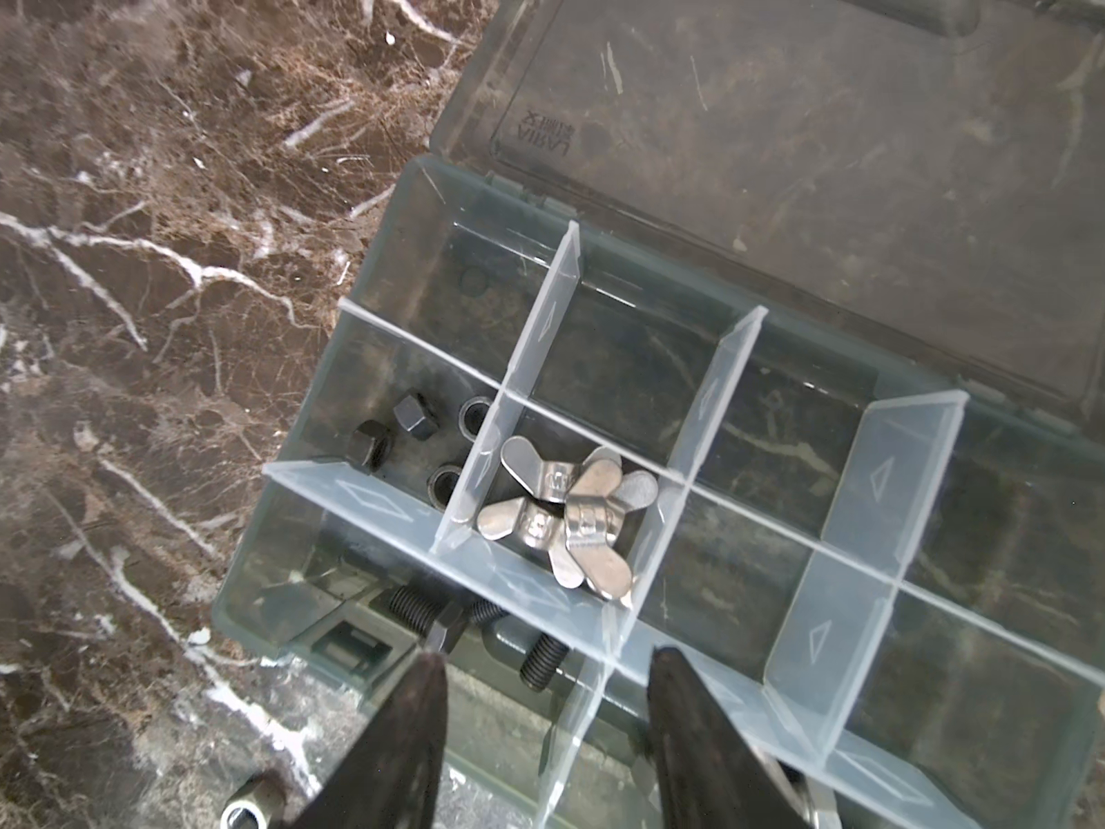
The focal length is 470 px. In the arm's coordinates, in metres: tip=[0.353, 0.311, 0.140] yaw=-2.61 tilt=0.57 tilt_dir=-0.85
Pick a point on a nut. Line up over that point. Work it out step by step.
Nut: at (367, 447)
Going straight down, the gripper lands at: (574, 559)
Error right in the picture ≈ -0.092 m
Error up in the picture ≈ 0.046 m
Picture right, in the arm's axes = (cos(yaw), sin(yaw)) = (cos(-2.61), sin(-2.61)) = (-0.862, -0.507)
Picture up, in the arm's axes = (-sin(yaw), cos(yaw)) = (0.507, -0.862)
Move = error right * picture right + error up * picture up = -0.092 * (-0.862, -0.507) + 0.046 * (0.507, -0.862) = (0.103, 0.007) m
Target = tip + move = (0.353, 0.311) + (0.103, 0.007) = (0.456, 0.318) m
Distance to move = sqrt(0.103^2 + 0.007^2) = 0.103 m
Lined up before moving (within 0.02 m)? 0.103 >= 0.02, so no
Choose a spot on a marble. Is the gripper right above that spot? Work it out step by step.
Marble: at (146, 162)
Going straight down, the gripper lands at: (574, 559)
Error right in the picture ≈ -0.235 m
Error up in the picture ≈ 0.194 m
Picture right, in the arm's axes = (cos(yaw), sin(yaw)) = (cos(-2.61), sin(-2.61)) = (-0.862, -0.507)
Picture up, in the arm's axes = (-sin(yaw), cos(yaw)) = (0.507, -0.862)
Move = error right * picture right + error up * picture up = -0.235 * (-0.862, -0.507) + 0.194 * (0.507, -0.862) = (0.301, -0.048) m
Target = tip + move = (0.353, 0.311) + (0.301, -0.048) = (0.654, 0.263) m
Distance to move = sqrt(0.301^2 + (-0.048)^2) = 0.305 m
Lined up (within 0.02 m)? 0.305 >= 0.02, so no
